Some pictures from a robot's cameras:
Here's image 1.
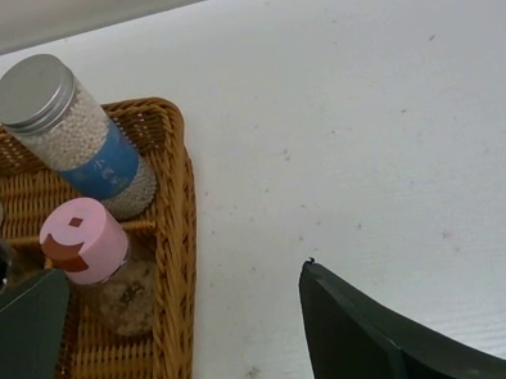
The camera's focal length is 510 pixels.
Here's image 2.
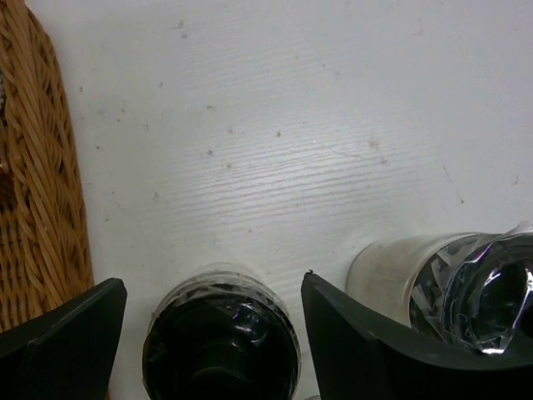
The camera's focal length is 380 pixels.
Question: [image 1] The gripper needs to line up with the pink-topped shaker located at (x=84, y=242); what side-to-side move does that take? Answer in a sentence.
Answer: Lining my fingers up with the pink-topped shaker located at (x=84, y=242) takes a sideways move of 64 mm left.

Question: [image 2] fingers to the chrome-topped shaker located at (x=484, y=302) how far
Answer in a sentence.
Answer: The chrome-topped shaker located at (x=484, y=302) lies roughly 97 mm from the fingertips.

